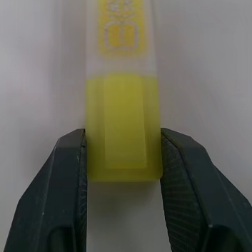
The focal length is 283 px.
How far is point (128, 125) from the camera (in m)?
0.086
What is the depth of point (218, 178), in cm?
6.6
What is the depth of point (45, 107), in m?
0.108
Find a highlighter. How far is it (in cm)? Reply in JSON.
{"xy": [123, 85], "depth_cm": 8.8}
